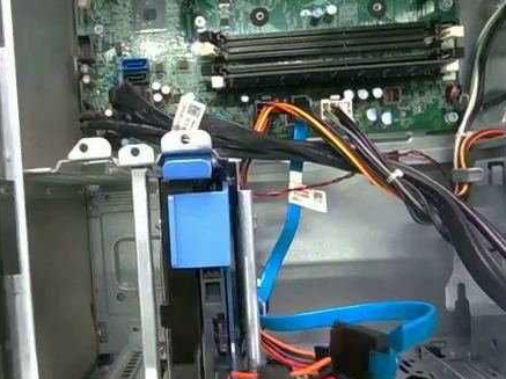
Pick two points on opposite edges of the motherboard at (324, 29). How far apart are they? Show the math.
Actual span ~ 23.9 cm
Opposite edges: (77, 29), (460, 29)
Span in the image = 460 - 77 = 383 px
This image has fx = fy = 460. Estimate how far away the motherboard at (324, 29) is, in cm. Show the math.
Distance from the camera = focal length * actual span / span in the image = 460 * 23.9 / 383 = 28.7 cm
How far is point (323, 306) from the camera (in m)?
0.320
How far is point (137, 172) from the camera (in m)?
0.165
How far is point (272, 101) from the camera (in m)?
0.271
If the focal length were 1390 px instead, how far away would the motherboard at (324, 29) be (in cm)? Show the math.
Distance from the camera = focal length * actual span / span in the image = 1390 * 23.9 / 383 = 86.7 cm
